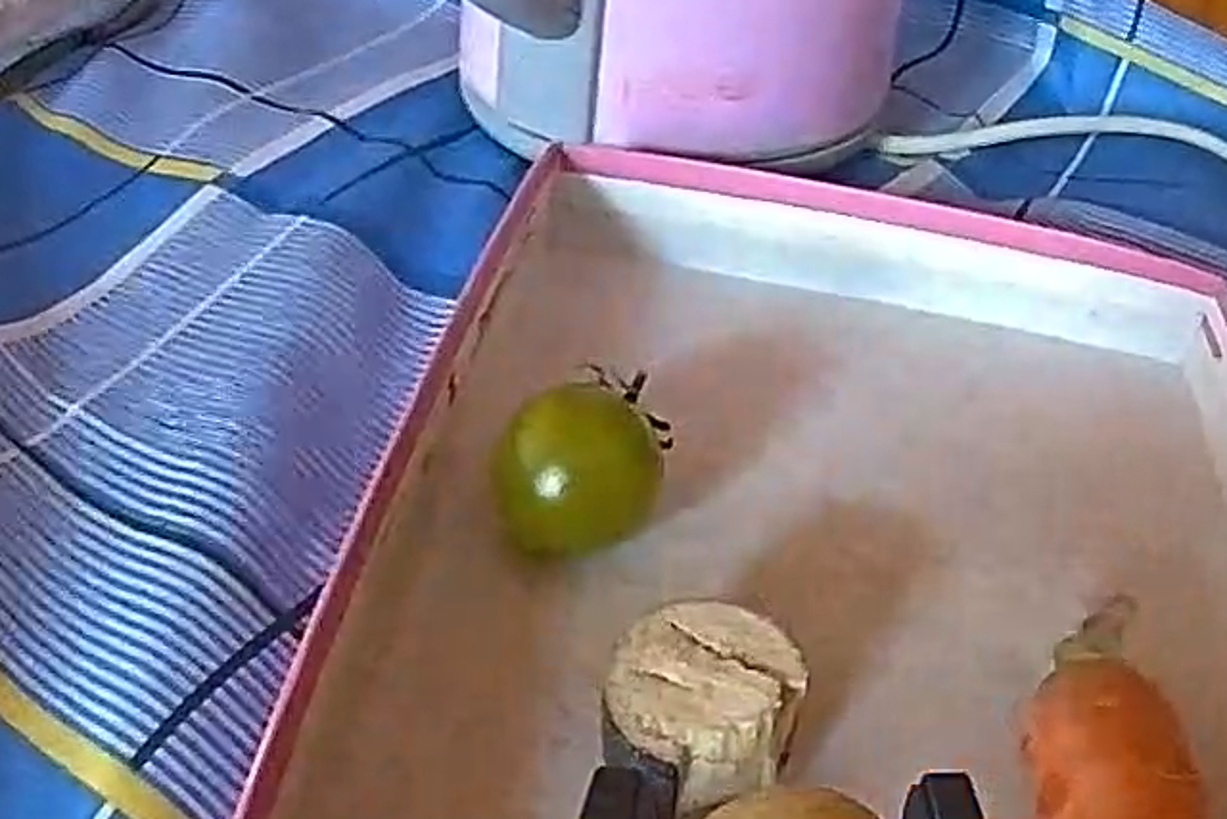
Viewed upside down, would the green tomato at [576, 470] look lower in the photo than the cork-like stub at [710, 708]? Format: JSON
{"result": "yes"}

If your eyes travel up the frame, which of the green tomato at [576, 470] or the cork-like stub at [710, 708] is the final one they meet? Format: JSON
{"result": "the green tomato"}

